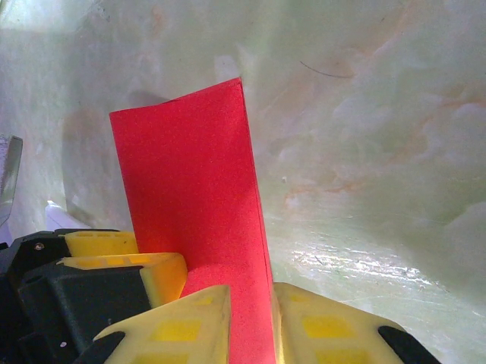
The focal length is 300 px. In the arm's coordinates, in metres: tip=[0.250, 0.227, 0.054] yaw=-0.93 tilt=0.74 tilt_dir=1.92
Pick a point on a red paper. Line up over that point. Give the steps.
Red paper: at (184, 147)
Where the gripper would land: (315, 250)
Offset right in the picture ≈ -0.073 m
Offset up in the picture ≈ 0.039 m
Picture right, in the arm's axes = (cos(yaw), sin(yaw)) = (cos(-0.93), sin(-0.93)) = (0.598, -0.802)
Picture up, in the arm's axes = (-sin(yaw), cos(yaw)) = (0.802, 0.598)
Move = offset right × picture right + offset up × picture up = -0.073 × (0.598, -0.802) + 0.039 × (0.802, 0.598) = (-0.012, 0.082) m
Target = tip + move = (0.250, 0.227) + (-0.012, 0.082) = (0.238, 0.309) m
Length of the move = √((-0.012)² + 0.082²) = 0.083 m
Lined up before moving (within 0.02 m)? 0.083 ≥ 0.02, so no
